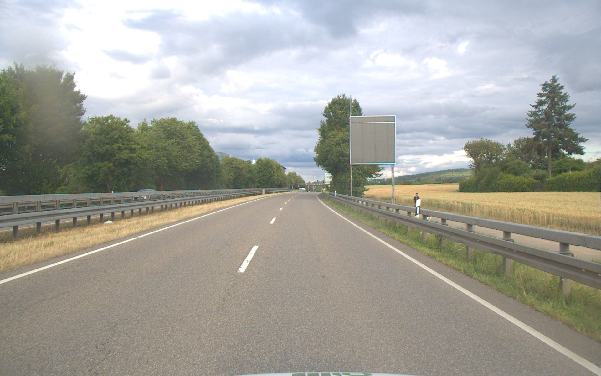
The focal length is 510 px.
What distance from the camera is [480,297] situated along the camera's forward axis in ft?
23.2

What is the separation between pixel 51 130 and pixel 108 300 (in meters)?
36.5

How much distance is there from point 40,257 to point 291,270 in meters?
5.14

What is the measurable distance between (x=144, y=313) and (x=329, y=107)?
62.9 metres

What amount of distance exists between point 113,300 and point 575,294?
6.42 meters

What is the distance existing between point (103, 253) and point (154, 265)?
7.37 feet

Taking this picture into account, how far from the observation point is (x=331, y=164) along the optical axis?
7357cm

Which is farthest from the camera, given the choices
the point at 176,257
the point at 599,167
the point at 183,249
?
the point at 599,167

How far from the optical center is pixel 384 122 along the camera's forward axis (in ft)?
130

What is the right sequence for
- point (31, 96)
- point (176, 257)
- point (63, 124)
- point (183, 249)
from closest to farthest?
point (176, 257) → point (183, 249) → point (31, 96) → point (63, 124)

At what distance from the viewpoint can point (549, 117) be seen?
71870mm

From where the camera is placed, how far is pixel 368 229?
1868 cm

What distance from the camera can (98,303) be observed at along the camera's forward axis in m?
6.43

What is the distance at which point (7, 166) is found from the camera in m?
36.1

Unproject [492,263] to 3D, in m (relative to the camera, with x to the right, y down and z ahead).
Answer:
(3.81, 1.51, 10.29)

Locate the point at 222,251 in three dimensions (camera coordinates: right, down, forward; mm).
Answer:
(-1933, 1476, 11727)

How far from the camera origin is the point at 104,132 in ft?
194

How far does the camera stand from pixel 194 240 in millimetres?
14112

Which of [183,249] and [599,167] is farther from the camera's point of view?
[599,167]

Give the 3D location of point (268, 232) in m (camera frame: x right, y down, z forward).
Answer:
(-1.23, 1.51, 16.61)

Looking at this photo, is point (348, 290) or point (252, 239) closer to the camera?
point (348, 290)

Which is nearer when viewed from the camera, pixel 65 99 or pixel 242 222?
pixel 242 222

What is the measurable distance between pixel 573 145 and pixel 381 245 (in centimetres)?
6642
